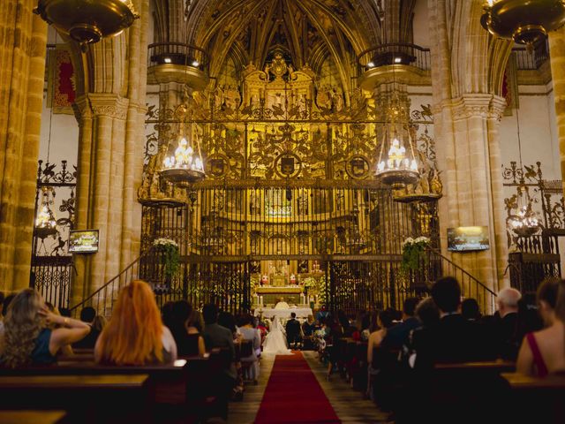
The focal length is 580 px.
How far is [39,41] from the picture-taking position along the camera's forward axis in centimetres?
757

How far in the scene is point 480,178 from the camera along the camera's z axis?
12.3 meters

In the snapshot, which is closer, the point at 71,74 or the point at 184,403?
the point at 184,403

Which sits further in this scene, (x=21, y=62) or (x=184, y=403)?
(x=21, y=62)

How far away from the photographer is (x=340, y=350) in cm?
1050

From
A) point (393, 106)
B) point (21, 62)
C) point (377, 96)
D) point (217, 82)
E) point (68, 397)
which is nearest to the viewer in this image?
point (68, 397)

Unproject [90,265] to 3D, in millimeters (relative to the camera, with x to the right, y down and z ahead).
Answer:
(-3722, 1035, 11289)

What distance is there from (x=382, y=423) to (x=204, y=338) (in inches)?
82.2

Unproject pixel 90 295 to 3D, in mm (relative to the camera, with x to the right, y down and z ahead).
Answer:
(-3658, 1589, 11094)

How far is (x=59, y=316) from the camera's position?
4.08m

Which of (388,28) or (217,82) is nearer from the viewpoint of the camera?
(388,28)

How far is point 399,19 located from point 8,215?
52.7 ft

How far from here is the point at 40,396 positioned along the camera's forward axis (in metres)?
2.91

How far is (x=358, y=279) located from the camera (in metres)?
14.4

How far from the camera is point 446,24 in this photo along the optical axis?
13.5 m

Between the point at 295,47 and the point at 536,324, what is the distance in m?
22.7

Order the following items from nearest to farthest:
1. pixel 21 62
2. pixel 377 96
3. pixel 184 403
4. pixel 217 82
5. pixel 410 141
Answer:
pixel 184 403
pixel 21 62
pixel 410 141
pixel 377 96
pixel 217 82

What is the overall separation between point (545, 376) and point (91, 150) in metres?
11.0

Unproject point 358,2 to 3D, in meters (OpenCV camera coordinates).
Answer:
(2.72, -7.47, 20.73)

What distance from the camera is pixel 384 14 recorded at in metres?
19.8

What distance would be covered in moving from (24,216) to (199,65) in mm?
13574

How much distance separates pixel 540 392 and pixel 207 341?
4.14 m

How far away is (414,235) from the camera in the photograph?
13.9 meters
